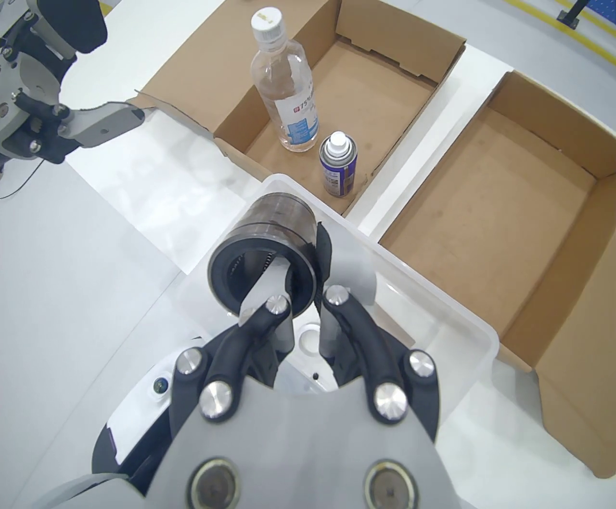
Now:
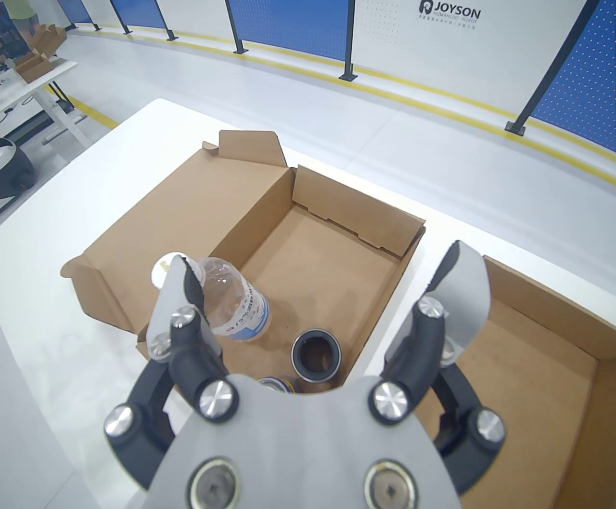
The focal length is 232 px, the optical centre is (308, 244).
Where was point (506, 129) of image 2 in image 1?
[558, 19]
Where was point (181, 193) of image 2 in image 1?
[224, 31]
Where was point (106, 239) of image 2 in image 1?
[158, 81]
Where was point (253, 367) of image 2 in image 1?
[304, 172]
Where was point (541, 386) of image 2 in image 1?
[542, 191]
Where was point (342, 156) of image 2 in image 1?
hidden
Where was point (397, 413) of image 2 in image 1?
on the gripper
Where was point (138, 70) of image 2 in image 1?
out of view
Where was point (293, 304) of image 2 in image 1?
[336, 125]
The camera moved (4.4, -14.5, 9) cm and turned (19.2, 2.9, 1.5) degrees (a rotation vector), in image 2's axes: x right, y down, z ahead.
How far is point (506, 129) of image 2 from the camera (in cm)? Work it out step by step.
Same point in image 1: (558, 19)
Lens distortion: too large to triangulate
Depth ~ 161.6 cm
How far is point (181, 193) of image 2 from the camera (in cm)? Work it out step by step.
Same point in image 1: (224, 31)
Lens distortion: too large to triangulate
Depth ~ 41.7 cm
